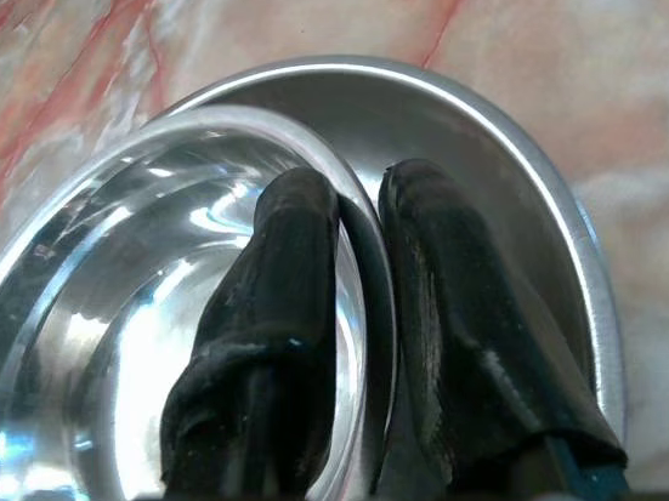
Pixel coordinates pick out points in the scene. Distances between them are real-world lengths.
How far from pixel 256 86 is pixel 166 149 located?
37mm

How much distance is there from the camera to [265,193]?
0.09m

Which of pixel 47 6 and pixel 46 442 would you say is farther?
pixel 47 6

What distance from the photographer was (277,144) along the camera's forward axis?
118mm

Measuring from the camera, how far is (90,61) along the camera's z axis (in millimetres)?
331

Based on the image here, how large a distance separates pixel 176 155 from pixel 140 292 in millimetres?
49

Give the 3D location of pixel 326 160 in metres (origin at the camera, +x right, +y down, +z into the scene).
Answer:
(-0.002, -0.019, 0.103)

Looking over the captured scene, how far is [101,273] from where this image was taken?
0.16 metres

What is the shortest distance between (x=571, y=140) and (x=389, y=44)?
0.09 meters

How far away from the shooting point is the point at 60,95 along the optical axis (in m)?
0.33

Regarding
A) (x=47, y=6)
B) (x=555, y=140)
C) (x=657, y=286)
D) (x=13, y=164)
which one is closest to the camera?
(x=657, y=286)

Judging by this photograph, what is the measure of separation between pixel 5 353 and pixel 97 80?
0.22m

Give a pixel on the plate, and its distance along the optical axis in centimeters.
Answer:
(515,152), 13.3 centimeters

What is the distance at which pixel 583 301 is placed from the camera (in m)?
0.11

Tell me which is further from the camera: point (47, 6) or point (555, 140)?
point (47, 6)

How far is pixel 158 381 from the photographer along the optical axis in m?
0.15

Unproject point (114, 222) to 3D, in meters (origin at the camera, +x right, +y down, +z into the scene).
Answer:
(-0.069, -0.009, 0.155)

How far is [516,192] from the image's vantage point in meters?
0.12

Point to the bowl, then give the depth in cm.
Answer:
[137, 261], 15.9 cm
